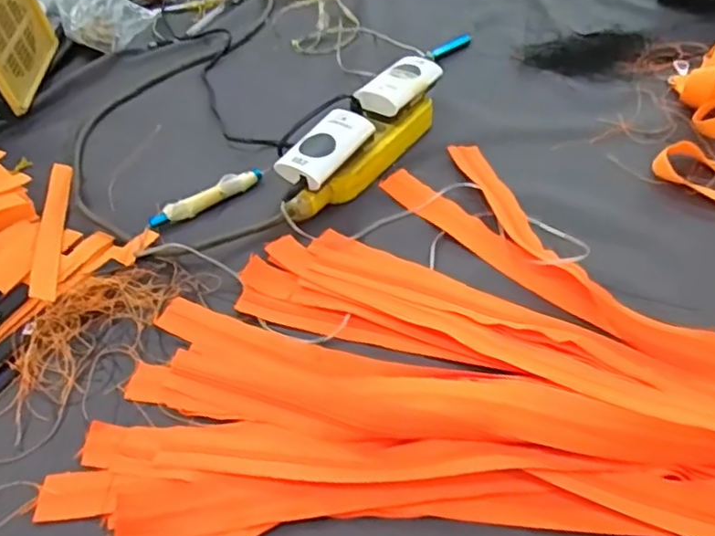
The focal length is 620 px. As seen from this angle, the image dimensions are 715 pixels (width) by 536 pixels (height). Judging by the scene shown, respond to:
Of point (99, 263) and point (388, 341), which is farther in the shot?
point (99, 263)

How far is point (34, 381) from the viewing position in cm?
48.2

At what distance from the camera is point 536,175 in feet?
2.02

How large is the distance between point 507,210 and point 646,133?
187 mm

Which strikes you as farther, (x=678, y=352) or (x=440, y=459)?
(x=678, y=352)

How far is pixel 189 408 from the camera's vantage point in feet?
1.49

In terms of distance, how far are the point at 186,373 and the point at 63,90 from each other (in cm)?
49.8

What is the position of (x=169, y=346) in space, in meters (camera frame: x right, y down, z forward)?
(-0.152, 0.064, 0.498)

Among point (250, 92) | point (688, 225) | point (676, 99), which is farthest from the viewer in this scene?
point (250, 92)

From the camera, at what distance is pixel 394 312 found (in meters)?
0.50

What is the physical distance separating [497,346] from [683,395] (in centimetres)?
12.6

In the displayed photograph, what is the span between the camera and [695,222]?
56.1 cm

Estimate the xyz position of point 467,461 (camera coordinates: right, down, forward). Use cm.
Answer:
(7.0, 12.4, 40.1)

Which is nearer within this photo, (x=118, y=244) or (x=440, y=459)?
(x=440, y=459)

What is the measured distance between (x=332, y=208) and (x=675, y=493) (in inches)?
14.44

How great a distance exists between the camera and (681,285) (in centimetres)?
52.3

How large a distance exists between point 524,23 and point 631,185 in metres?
0.32

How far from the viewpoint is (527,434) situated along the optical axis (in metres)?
0.40

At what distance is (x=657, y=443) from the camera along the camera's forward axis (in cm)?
40.0

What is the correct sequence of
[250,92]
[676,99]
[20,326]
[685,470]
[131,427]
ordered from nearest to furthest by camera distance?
[685,470], [131,427], [20,326], [676,99], [250,92]

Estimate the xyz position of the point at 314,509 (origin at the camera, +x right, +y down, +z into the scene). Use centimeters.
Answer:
(-2.8, 15.4, 39.7)

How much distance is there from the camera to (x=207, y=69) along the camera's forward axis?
31.37 inches

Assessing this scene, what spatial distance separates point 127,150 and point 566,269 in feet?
1.59
